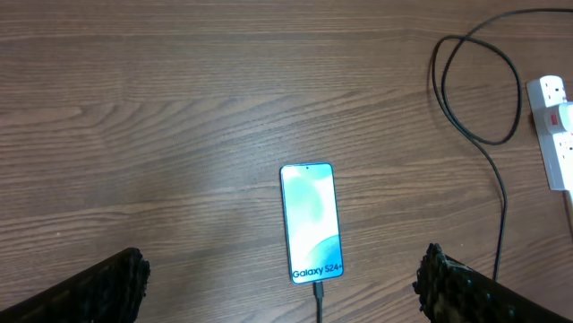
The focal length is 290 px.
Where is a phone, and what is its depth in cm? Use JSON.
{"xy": [307, 178], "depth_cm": 40.0}
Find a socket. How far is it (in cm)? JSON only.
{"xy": [546, 89], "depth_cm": 51.5}
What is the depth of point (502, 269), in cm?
48.0
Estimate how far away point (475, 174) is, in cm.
48.6
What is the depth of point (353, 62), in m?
0.45
